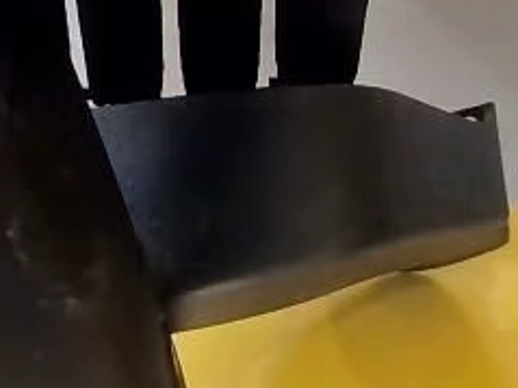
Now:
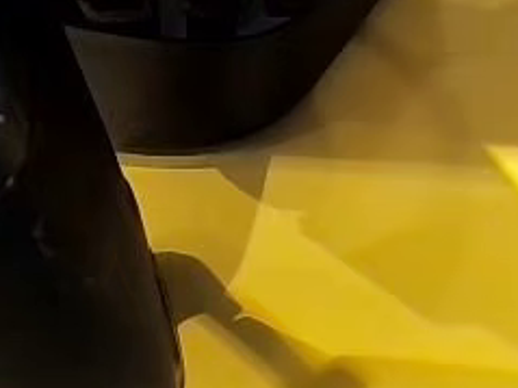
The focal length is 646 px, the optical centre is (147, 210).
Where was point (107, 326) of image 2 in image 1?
on the gripper
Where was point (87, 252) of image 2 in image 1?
on the gripper
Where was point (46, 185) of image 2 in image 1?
on the gripper
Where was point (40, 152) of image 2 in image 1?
on the gripper
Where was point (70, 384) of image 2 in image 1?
on the gripper
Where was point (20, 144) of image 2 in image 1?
on the gripper
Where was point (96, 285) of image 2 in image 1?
on the gripper
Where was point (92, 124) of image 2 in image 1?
on the gripper
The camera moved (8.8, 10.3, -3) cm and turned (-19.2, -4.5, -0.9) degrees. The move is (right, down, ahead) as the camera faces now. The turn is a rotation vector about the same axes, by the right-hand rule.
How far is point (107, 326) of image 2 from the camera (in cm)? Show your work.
Same point in image 1: it moves with the camera, so can't triangulate
Depth ≈ 6.9 cm
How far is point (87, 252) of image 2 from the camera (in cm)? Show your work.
Same point in image 1: it moves with the camera, so can't triangulate
Depth ≈ 6.5 cm
